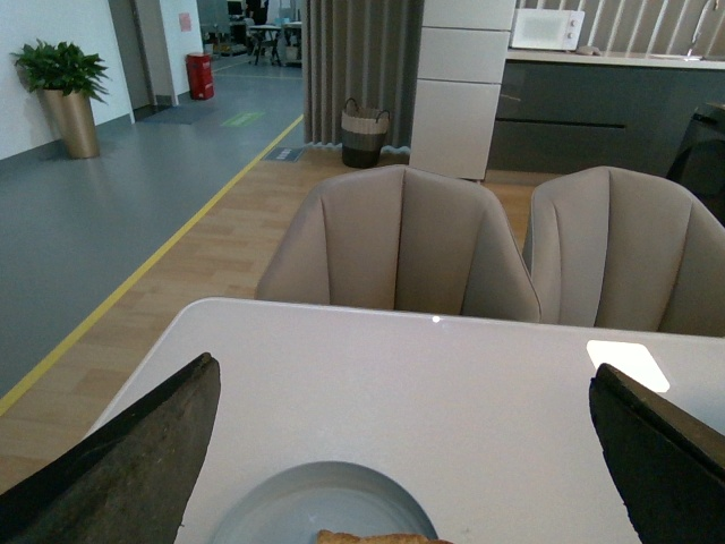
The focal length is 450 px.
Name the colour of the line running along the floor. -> The line on the floor is yellow.
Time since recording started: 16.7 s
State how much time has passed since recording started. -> 16.7 s
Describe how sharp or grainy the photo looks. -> Fairly clear, slightly soft and grainy
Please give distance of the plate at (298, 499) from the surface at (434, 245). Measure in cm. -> 49.2
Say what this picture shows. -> A white table with a plate holding a piece of browned food stands in front of two padded chairs, with a kitchen area and a corridor behind, and dark gripper fingers at the sides.
